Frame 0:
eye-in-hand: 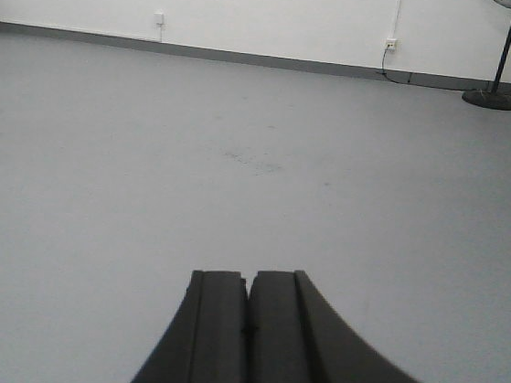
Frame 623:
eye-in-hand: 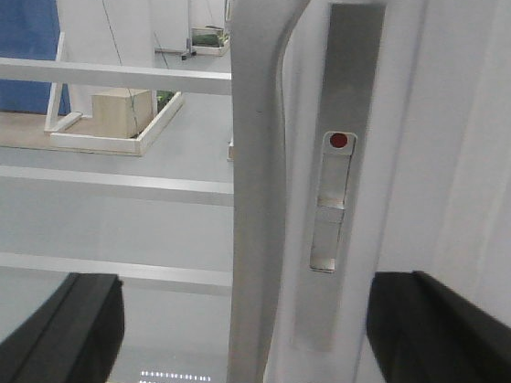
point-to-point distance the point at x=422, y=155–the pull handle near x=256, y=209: 0.10m.
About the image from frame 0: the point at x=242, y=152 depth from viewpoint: 2.39m.
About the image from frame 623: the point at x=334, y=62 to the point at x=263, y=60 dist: 0.05m.
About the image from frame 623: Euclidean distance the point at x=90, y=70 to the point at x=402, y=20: 0.16m.
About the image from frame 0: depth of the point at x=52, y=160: 2.17m.
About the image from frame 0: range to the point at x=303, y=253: 1.64m.
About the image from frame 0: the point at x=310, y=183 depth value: 2.13m.
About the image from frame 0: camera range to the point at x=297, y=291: 0.14m.
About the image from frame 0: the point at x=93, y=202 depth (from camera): 1.86m.
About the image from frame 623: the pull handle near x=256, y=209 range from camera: 0.22m.
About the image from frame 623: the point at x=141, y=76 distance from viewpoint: 0.27m.
